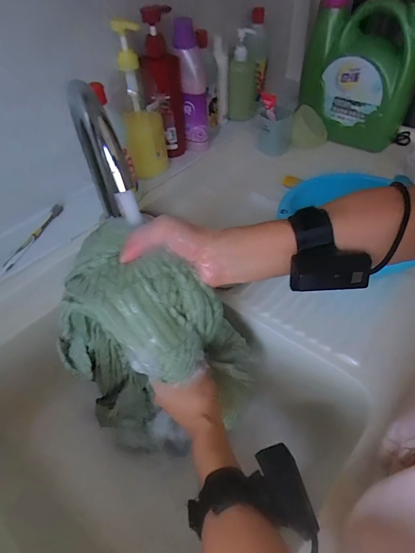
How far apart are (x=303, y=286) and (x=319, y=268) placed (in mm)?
23

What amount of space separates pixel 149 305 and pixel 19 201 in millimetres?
451

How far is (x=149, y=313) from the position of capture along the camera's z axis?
12.14 inches

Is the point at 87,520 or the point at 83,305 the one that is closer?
the point at 83,305

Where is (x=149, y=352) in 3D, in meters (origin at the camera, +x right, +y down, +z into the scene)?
(-0.054, 0.071, 0.316)

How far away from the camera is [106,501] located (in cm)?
53.9

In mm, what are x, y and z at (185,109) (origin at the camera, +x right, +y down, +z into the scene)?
(-45, -343, 693)

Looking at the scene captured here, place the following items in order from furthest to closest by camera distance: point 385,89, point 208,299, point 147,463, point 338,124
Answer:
point 338,124 → point 385,89 → point 147,463 → point 208,299

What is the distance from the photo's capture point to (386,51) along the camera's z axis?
714 millimetres

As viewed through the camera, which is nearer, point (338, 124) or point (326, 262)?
point (326, 262)

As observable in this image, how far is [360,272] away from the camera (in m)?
0.297

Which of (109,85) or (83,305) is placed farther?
(109,85)

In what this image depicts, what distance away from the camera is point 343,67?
0.752 metres

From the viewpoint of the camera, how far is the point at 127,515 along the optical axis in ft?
1.746

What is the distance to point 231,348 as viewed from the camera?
46.9 cm

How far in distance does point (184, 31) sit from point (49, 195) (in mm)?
385

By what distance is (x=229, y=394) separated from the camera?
430 millimetres

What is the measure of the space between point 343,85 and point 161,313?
0.749 meters

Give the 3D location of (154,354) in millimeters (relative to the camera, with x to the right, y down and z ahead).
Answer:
(-50, 74, 318)

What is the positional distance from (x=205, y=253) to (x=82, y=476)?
1.521 ft

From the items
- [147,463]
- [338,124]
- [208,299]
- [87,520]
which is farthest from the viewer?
[338,124]

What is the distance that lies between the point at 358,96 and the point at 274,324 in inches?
23.26

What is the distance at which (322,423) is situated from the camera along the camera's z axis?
21.69 inches
